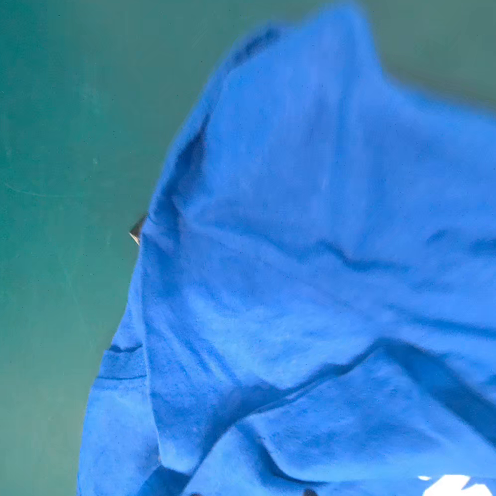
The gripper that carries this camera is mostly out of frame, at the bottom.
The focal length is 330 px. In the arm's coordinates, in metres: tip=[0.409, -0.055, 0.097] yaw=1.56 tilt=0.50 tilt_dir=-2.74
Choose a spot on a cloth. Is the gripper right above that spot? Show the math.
Cloth: pixel (431, 290)
Going straight down, the gripper lands at: (281, 395)
Error right in the image ≈ 0.071 m
Error up in the image ≈ 0.050 m
Image right, in the arm's axes = (cos(yaw), sin(yaw)) = (cos(1.56), sin(1.56)) = (0.011, 1.000)
Image up, in the arm's axes = (-sin(yaw), cos(yaw)) = (-1.000, 0.011)
Move = error right × image right + error up × image up = 0.071 × (0.011, 1.000) + 0.050 × (-1.000, 0.011) = (-0.049, 0.072) m
New position = tip + move = (0.409, -0.055) + (-0.049, 0.072) = (0.360, 0.017) m
Length of the move = √((-0.049)² + 0.072²) = 0.087 m
Lined up (within 0.02 m)? 0.087 ≥ 0.02, so no
